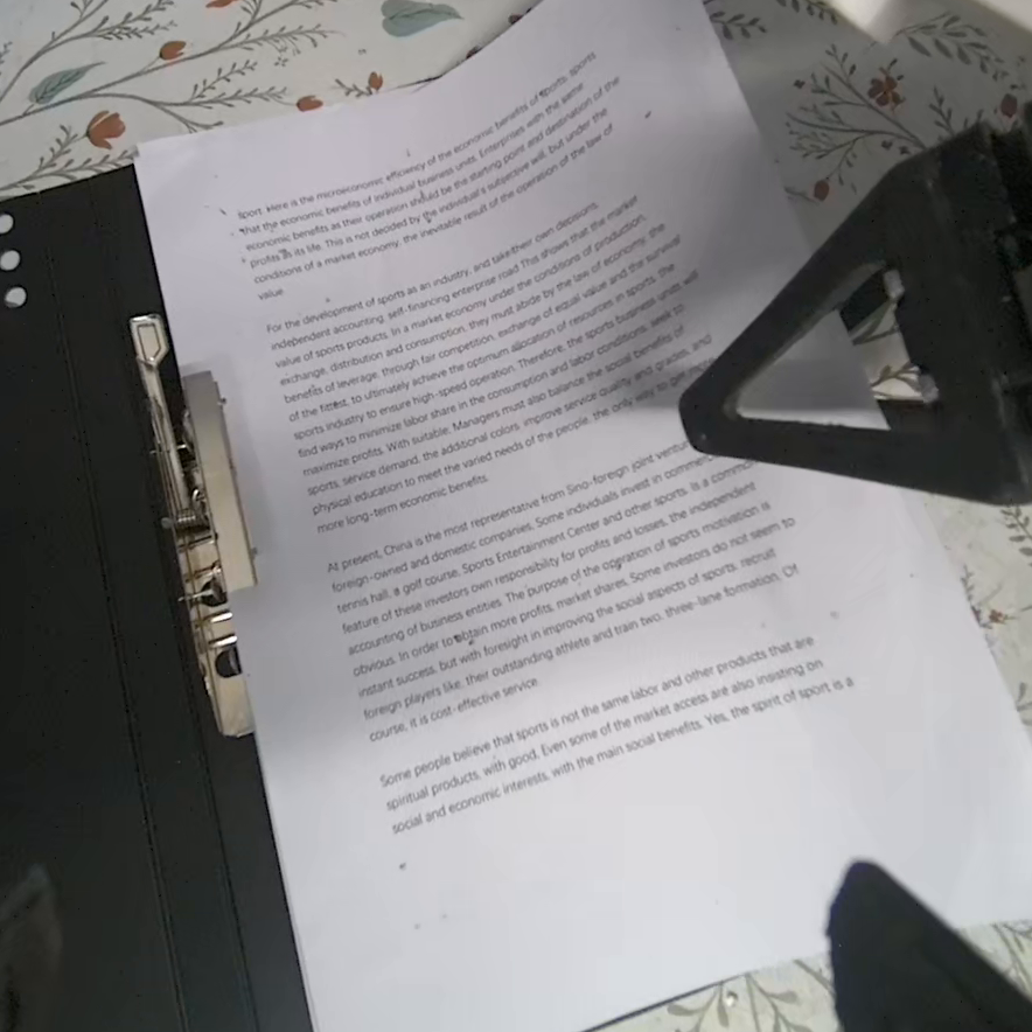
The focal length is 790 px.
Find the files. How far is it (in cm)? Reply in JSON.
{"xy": [592, 612], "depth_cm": 25.5}
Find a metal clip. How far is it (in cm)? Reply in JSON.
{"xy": [211, 535], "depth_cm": 25.6}
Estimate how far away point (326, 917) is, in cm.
23.1
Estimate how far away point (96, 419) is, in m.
0.276
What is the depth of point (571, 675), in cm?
25.0
